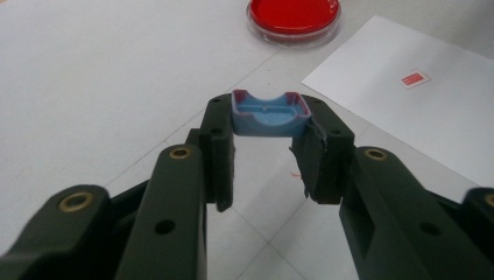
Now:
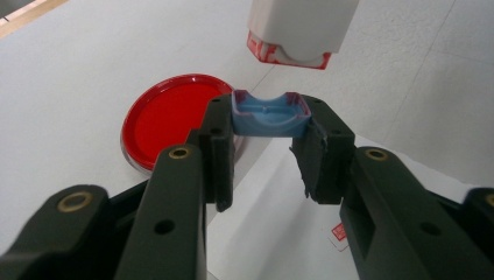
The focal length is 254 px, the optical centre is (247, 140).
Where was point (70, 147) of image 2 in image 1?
[199, 22]
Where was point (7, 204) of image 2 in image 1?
[159, 49]
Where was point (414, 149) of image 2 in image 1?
[466, 45]
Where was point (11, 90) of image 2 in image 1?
out of view
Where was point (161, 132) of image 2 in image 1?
[279, 12]
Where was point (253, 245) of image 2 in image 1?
[346, 83]
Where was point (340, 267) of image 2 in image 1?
[408, 98]
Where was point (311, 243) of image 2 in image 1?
[388, 85]
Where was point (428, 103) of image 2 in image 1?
[481, 20]
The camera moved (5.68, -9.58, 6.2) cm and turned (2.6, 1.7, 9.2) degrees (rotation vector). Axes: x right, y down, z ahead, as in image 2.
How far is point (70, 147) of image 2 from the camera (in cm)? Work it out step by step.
In image 1: (199, 22)
Lens distortion: small
Corrected for the turn = (199, 22) rotated by (-2.6, -1.7, -9.2) degrees = (175, 45)
Parallax in x = 175 − 70 = 105 px
Pixels from centre = 175 − 247 = -72 px
Depth = (focal length × move right − pixels from centre × move ahead) / parallax = (254 × 5.68 − (-72) × 6.2) / 105 = (1442.72 − (-446.4)) / 105 = 1889.12 / 105 = 18.0 cm
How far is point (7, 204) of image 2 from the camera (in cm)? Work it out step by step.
In image 1: (159, 49)
Lens distortion: small
Corrected for the turn = (159, 49) rotated by (-2.6, -1.7, -9.2) degrees = (139, 76)
Parallax in x = 139 − 7 = 132 px
Pixels from centre = 139 − 247 = -108 px
Depth = (focal length × move right − pixels from centre × move ahead) / parallax = (254 × 5.68 − (-108) × 6.2) / 132 = (1442.72 − (-669.6)) / 132 = 2112.32 / 132 = 16.0 cm
